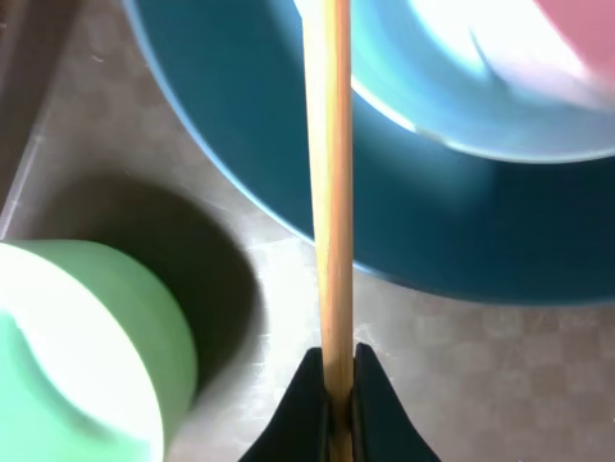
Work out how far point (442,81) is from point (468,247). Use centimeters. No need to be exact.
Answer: 5
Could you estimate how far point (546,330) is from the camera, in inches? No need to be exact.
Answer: 6
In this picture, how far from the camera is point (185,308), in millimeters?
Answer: 179
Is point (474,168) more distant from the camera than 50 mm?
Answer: yes
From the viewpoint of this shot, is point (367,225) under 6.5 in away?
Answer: yes
